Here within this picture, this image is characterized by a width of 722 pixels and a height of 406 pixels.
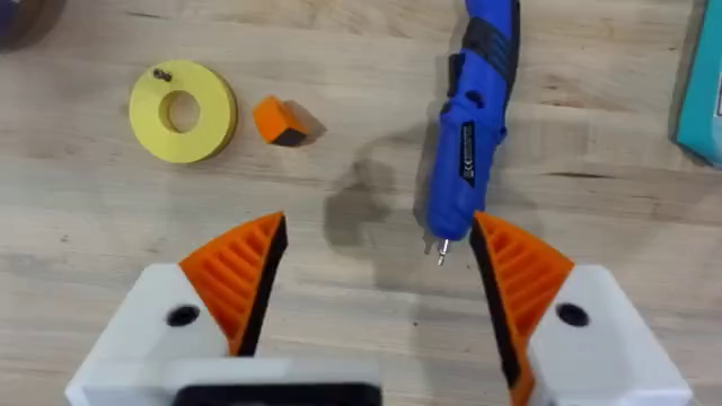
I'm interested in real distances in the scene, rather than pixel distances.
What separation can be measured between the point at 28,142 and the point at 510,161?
0.44m

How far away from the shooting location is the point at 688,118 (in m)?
0.35

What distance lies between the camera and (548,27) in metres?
0.36

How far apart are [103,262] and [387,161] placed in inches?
11.19

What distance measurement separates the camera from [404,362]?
390 mm

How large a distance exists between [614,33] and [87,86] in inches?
18.57

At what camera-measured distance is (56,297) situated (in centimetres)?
39.4

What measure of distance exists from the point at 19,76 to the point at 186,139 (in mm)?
170

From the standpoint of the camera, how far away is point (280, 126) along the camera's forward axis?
0.939 feet

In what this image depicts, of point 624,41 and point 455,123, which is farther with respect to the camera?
point 624,41

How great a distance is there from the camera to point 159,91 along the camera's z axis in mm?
358

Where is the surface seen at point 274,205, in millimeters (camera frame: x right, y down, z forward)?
(-84, 8, 381)

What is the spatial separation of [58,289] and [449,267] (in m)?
0.37

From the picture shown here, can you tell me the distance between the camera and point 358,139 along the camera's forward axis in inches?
14.66

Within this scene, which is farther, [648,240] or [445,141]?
[648,240]

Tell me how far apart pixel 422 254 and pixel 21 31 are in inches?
16.31

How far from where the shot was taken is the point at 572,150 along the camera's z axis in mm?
368

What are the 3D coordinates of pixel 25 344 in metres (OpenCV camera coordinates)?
(-0.330, 0.144, 0.400)

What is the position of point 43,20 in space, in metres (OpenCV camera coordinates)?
(-0.289, -0.158, 0.370)

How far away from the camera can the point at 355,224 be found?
379 millimetres

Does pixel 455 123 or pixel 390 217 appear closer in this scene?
pixel 455 123
